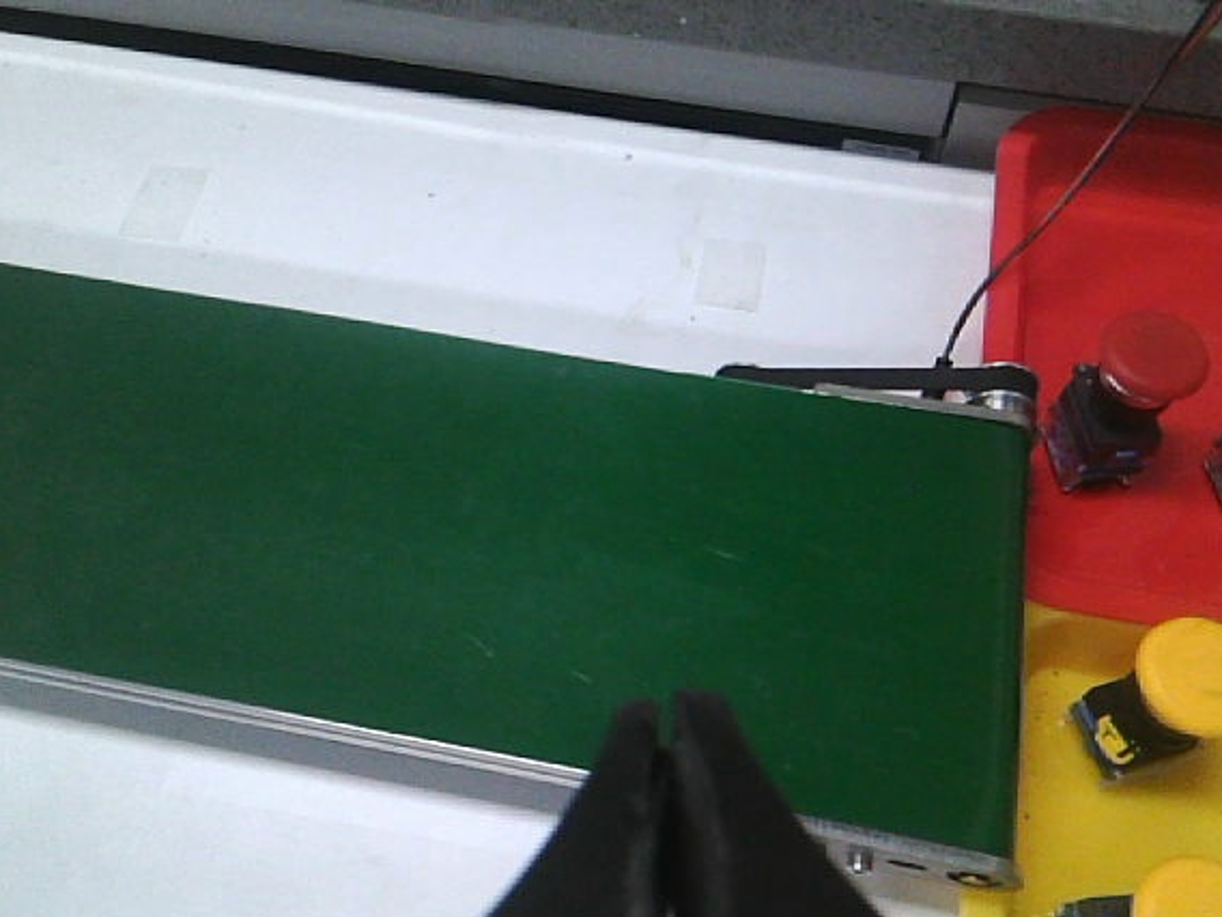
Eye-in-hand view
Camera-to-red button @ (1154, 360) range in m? It's roughly 0.377 meters from the lens.
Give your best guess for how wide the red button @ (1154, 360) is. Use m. 0.037 meters
